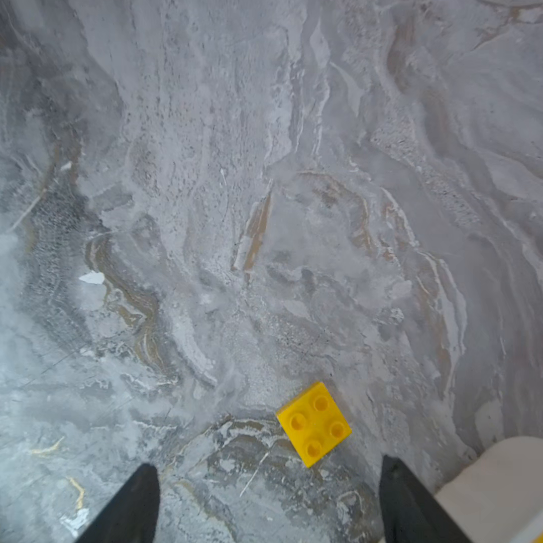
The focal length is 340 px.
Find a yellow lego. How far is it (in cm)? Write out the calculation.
Position in the image: (316, 427)
Edge pixels: (289, 439), (339, 409)
Size in the image = sqrt((339 - 289)^2 + (439 - 409)^2) = 58 px
Physical size ≈ 3.2 cm
Distance from the camera = focal length * physical size / size in the image = 340 * 3.2 / 58 = 18.8 cm
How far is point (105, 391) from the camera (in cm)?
18.3
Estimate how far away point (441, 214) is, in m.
0.223
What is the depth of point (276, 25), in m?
0.221
